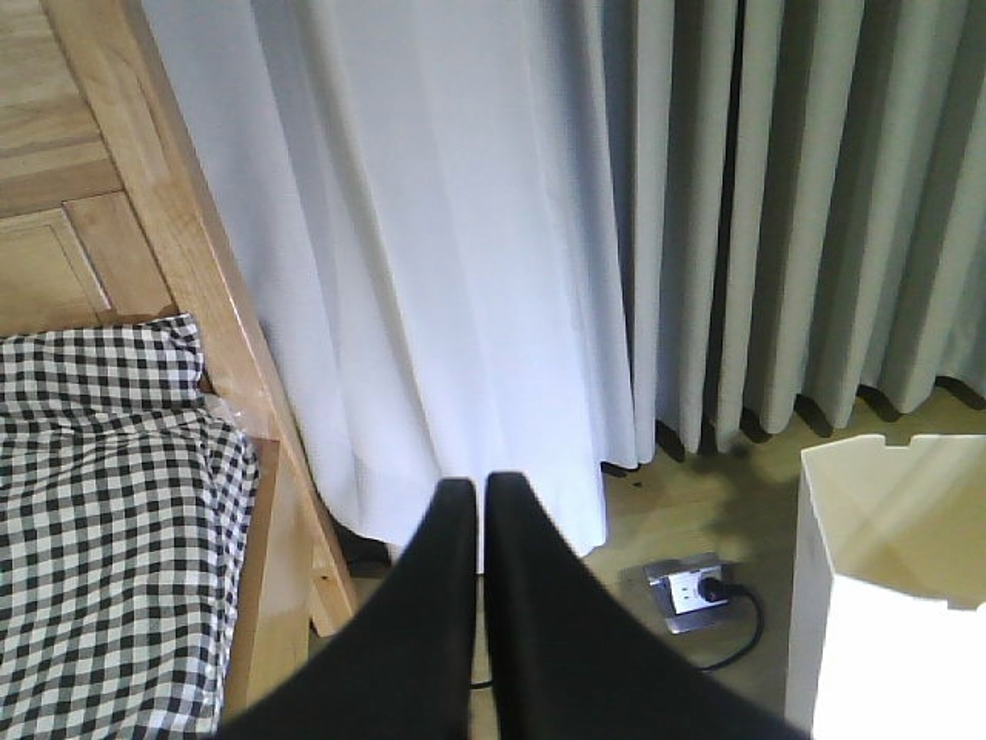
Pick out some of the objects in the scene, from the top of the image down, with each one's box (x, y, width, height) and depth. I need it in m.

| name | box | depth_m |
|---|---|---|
| wooden bed frame | [0, 0, 356, 717] | 0.789 |
| white curtain | [145, 0, 491, 552] | 0.906 |
| white curtain | [632, 0, 354, 461] | 1.145 |
| checkered cloth | [0, 316, 257, 422] | 0.699 |
| white box | [786, 435, 200, 305] | 0.627 |
| metal floor socket | [642, 552, 94, 82] | 1.173 |
| black plug | [696, 577, 47, 26] | 1.154 |

